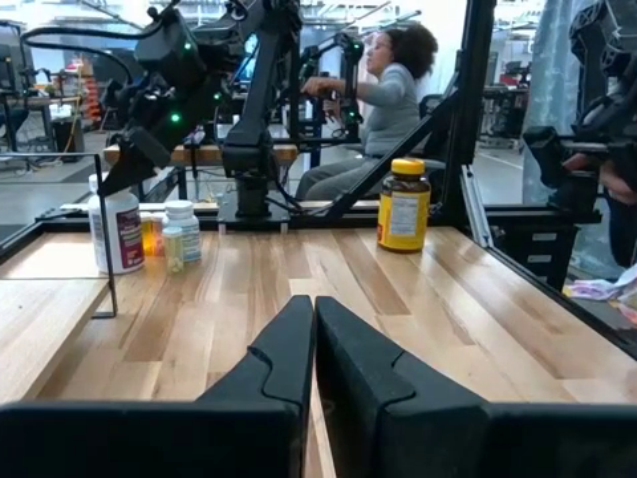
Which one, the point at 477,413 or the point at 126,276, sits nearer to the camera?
the point at 477,413

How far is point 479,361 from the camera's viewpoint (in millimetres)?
415

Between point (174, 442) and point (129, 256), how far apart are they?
1.829ft

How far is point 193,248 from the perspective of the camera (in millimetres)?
607

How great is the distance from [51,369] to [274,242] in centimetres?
41.4

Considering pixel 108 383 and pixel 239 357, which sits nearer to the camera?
pixel 108 383

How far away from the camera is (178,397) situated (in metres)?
0.35

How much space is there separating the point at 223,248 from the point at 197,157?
1.10m

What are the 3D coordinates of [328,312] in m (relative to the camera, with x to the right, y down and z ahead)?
(0.002, 0.016, 0.094)

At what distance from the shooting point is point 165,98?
469 millimetres

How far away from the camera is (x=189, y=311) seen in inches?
19.08

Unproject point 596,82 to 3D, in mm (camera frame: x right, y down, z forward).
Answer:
(454, -257, 745)

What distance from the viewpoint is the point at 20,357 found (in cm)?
31.3

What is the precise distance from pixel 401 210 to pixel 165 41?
1.271ft

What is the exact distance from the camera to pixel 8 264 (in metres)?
0.57

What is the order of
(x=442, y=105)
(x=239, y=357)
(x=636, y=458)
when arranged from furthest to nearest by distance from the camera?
(x=442, y=105), (x=239, y=357), (x=636, y=458)

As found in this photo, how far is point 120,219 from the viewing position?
49.9cm
